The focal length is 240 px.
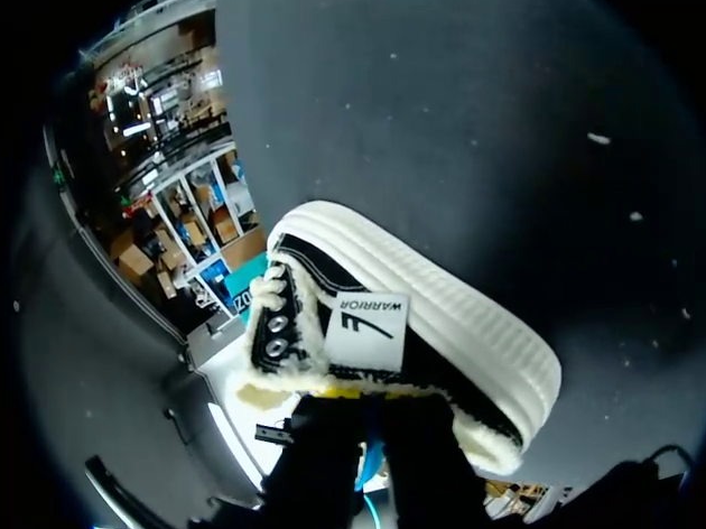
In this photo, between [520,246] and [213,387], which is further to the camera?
[213,387]

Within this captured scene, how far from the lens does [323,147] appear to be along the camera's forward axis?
141mm

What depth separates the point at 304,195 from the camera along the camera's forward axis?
21.0 cm

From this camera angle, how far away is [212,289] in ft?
9.571

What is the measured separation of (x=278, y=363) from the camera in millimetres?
100

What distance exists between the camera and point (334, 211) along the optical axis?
0.521ft

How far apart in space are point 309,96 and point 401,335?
5.81 inches

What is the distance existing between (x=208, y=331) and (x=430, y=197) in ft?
15.036

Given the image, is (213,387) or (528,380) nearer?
(528,380)

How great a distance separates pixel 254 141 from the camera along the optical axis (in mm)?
257

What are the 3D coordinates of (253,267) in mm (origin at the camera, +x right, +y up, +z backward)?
(-251, -4, -560)

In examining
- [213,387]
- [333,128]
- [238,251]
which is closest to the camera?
[333,128]

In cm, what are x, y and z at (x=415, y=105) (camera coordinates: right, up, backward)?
(2.2, 6.2, -7.3)

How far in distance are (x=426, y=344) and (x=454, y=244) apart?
0.045m

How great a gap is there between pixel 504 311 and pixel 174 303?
4.384m

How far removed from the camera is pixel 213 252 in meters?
2.617

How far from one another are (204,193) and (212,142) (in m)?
0.594

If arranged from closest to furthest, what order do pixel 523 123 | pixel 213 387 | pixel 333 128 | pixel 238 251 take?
pixel 523 123
pixel 333 128
pixel 238 251
pixel 213 387

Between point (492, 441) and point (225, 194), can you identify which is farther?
point (225, 194)

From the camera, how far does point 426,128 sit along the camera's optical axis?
76mm

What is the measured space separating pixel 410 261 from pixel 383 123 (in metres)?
0.070

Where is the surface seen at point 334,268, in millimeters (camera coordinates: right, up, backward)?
(-11, -2, -135)

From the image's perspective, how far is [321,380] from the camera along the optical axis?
0.090 meters
